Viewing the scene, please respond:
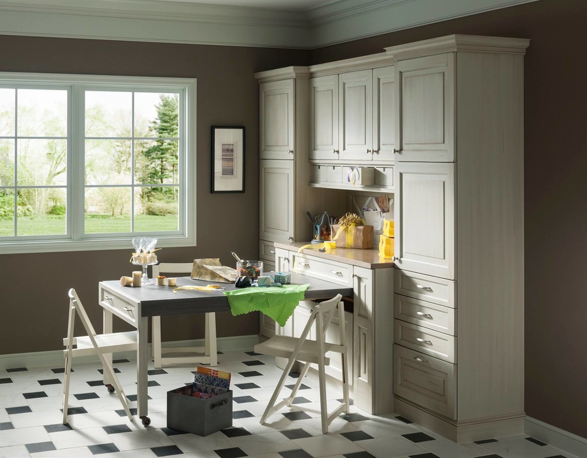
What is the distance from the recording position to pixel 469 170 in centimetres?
406

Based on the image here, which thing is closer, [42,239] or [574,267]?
[574,267]

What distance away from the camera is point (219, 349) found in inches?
248

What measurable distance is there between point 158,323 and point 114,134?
1.57 m

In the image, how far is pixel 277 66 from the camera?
6.37m

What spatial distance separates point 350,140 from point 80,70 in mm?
2188

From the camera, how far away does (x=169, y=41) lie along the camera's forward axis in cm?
598

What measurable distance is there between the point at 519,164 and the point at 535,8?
0.86m

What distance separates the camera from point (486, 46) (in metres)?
4.03

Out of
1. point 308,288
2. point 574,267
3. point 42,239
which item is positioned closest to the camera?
point 574,267

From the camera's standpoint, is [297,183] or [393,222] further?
[297,183]

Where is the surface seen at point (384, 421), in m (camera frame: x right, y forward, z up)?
(0.55, 4.44, -1.15)

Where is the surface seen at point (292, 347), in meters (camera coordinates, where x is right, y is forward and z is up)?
(-0.01, 4.48, -0.72)

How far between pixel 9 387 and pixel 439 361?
296 cm

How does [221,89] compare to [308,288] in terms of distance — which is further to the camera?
[221,89]

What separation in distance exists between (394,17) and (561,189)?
6.52 feet

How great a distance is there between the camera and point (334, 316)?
16.3 ft

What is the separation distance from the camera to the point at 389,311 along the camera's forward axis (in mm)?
4566

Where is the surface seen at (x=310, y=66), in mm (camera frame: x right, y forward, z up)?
(132, 5594, 1226)

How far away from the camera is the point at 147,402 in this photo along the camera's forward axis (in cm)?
462

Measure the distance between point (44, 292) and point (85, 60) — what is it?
1.82m

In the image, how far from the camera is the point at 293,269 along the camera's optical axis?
5535 mm

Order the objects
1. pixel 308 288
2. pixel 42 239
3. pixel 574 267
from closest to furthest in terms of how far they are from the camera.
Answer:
pixel 574 267 < pixel 308 288 < pixel 42 239
